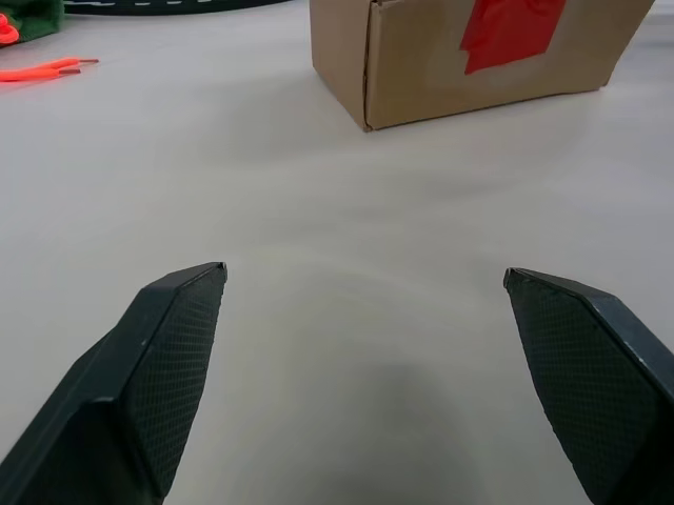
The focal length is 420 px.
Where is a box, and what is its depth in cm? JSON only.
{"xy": [398, 60], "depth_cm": 19.4}
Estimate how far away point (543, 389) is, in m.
0.08
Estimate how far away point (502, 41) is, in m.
0.20
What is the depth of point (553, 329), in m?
0.08
